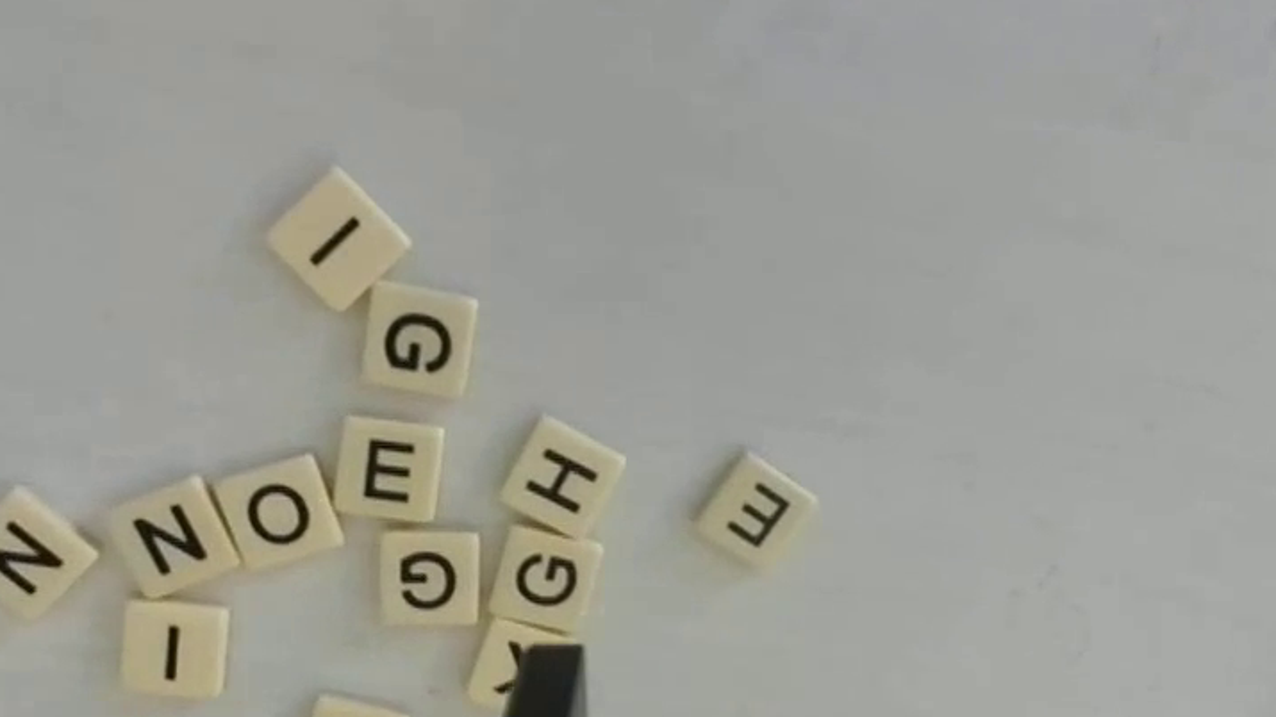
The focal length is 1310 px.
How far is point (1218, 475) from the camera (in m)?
0.28
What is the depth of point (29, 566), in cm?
23.7
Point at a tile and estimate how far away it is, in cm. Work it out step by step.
Pixel: (338, 241)
Edge pixels: (300, 201), (376, 280)
Apparent size = √((376 − 300)² + (280 − 201)²) = 110 px
Actual size ≈ 1.8 cm
Depth = focal length × actual size / apparent size = 1310 × 1.8 / 110 = 21.4 cm
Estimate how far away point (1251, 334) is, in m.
0.27
